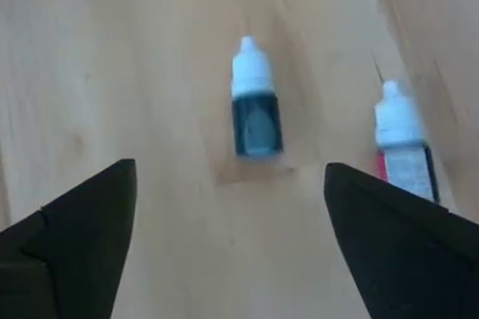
**Question:** If a crop box centered on the teal-filled vial at (256, 113) were slid until it was centered on the red-labelled vial at (401, 148), would it slide left or right? Answer in JSON.
**Answer:** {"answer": "right"}

**Question:** Suppose a light puff of air blows the red-labelled vial at (401, 148) slightly toward the camera's right. Do the red-labelled vial at (401, 148) and the teal-filled vial at (256, 113) end up closer together or further apart? Answer in JSON.
**Answer:** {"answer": "further apart"}

